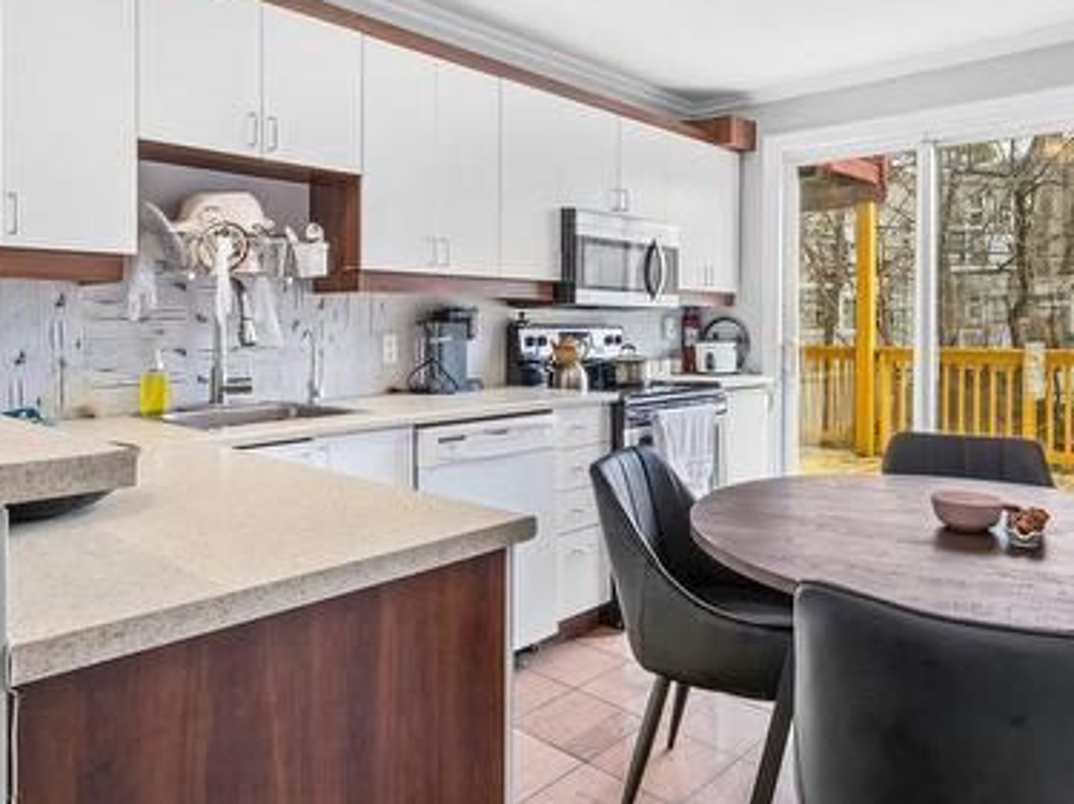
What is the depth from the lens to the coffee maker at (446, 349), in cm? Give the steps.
Opposite edges: (441, 305), (441, 393)
Real size across the line of sight ≈ 35.2 cm
Apparent size = 393 − 305 = 88 px
Focal length ≈ 840 px
Distance from the camera = focal length × real size / apparent size = 840 × 35.2 / 88 = 336.0 cm
